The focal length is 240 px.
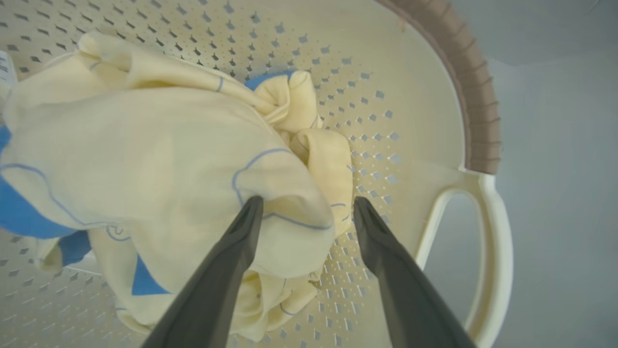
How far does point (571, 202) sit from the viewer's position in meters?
0.253

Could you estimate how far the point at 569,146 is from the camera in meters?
0.246
